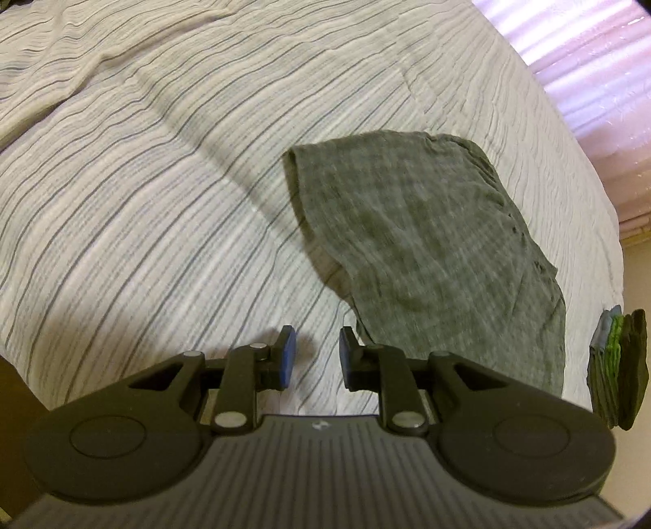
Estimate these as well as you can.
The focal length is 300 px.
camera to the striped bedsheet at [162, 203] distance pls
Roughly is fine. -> Approximately 6 inches.
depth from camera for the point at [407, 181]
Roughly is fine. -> Around 10 inches.
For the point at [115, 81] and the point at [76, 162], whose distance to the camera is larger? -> I think the point at [115, 81].
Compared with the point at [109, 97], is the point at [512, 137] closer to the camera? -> no
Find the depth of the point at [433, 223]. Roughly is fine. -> Approximately 10 inches.
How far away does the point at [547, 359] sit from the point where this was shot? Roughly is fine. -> Roughly 14 inches.
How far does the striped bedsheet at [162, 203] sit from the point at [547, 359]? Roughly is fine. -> Around 20 inches.
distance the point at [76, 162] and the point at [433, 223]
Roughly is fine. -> Estimated: 11 inches.
